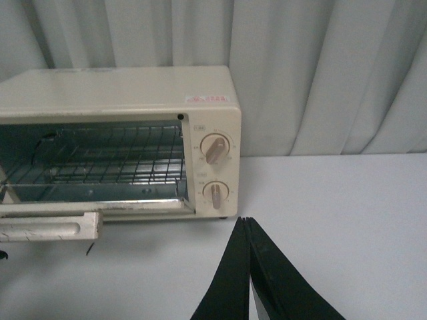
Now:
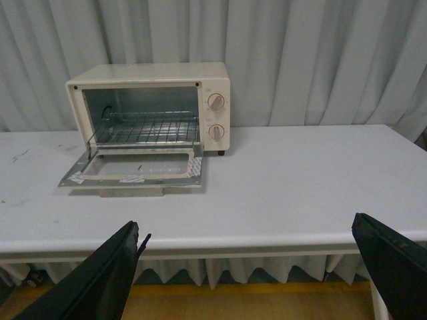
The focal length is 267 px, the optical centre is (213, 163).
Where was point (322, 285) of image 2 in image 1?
hidden
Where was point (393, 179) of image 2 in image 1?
[405, 175]
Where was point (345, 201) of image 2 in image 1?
[354, 200]
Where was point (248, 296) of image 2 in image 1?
hidden
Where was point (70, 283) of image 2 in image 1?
on the gripper
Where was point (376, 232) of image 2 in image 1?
on the gripper
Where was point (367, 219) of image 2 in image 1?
on the gripper
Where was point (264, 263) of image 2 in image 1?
hidden
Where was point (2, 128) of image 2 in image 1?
out of view
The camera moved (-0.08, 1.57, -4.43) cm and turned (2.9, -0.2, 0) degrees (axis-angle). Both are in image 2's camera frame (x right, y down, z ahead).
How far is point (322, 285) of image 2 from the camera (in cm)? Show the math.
Same point in image 1: hidden, so can't triangulate
Depth ≈ 106.4 cm
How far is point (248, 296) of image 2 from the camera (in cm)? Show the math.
Same point in image 1: hidden, so can't triangulate
Depth ≈ 102.9 cm
